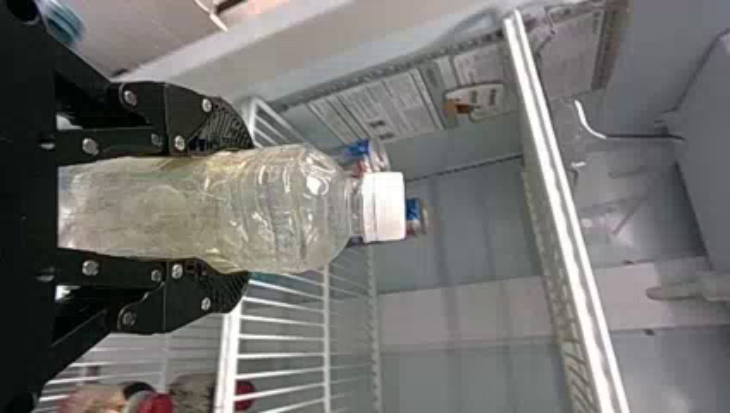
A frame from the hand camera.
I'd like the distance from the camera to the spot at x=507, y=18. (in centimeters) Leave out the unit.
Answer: 31.7
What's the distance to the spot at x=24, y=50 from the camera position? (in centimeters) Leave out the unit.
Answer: 8.3
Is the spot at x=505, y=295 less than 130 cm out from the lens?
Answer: Yep.
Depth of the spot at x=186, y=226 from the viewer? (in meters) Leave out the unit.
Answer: 0.146
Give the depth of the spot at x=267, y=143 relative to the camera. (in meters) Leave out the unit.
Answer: 0.439
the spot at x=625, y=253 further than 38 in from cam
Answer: Nope.
